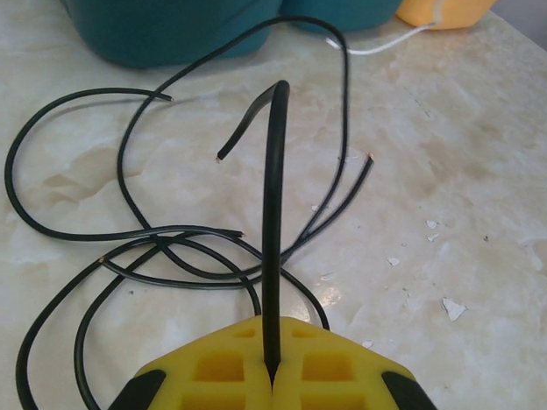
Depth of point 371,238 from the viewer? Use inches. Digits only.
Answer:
8.3
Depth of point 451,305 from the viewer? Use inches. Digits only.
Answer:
7.8
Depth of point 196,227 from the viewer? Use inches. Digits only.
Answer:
6.9
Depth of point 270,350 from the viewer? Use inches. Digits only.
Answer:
2.5
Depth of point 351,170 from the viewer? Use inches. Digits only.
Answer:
9.4
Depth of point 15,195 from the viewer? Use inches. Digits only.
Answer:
6.3
